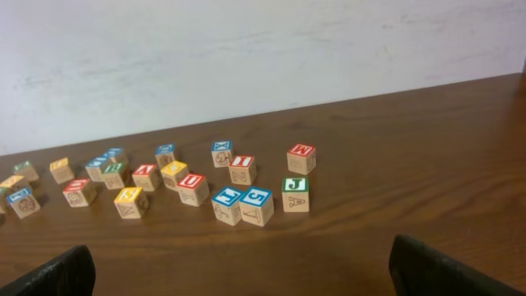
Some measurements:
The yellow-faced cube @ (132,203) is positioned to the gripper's left.
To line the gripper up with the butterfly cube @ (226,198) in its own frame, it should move 1.1 centimeters to the left and 11.2 centimeters down.
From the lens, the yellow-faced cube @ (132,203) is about 37.5 centimeters away.
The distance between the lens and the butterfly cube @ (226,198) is 34.4 centimeters.
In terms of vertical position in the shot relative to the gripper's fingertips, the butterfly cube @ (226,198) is further up.
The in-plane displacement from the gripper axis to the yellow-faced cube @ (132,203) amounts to 13.3 centimeters to the left and 13.4 centimeters down.
